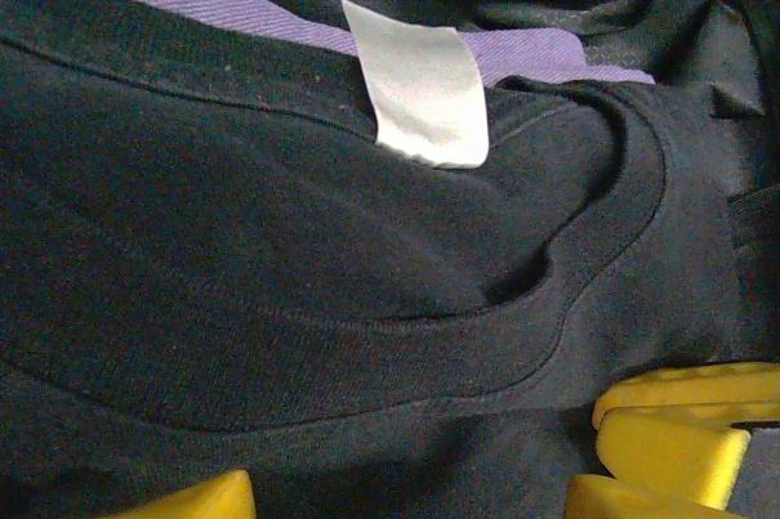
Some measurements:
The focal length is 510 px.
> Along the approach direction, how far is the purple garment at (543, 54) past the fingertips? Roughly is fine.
The purple garment at (543, 54) is 6 in ahead.
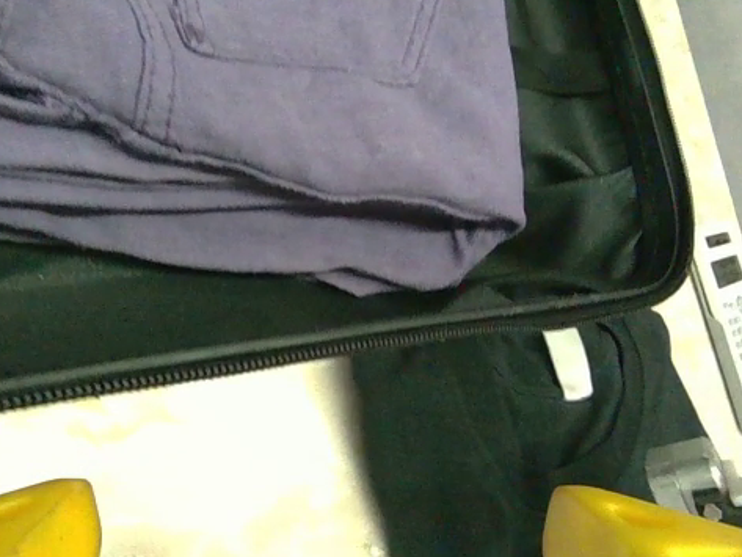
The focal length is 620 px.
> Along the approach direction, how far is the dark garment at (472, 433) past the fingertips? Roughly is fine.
The dark garment at (472, 433) is 6 in ahead.
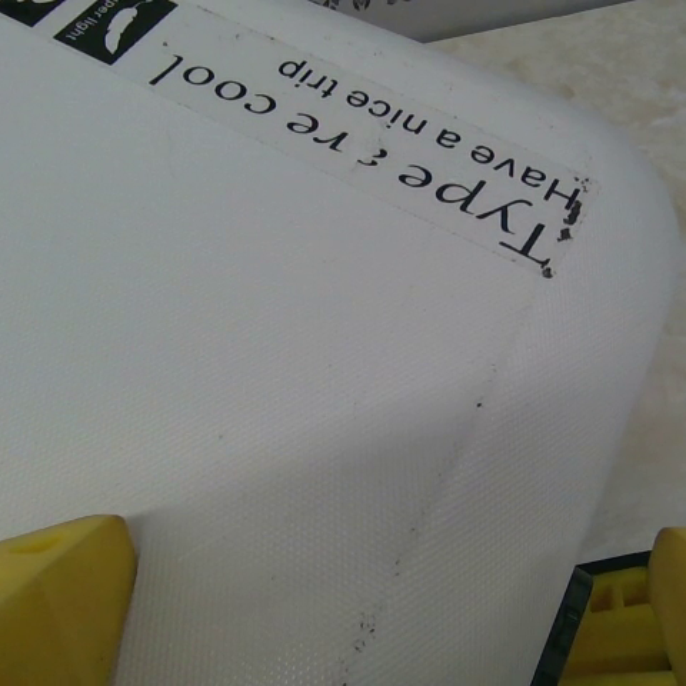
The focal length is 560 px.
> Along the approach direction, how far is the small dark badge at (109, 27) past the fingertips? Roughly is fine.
The small dark badge at (109, 27) is 4 in ahead.
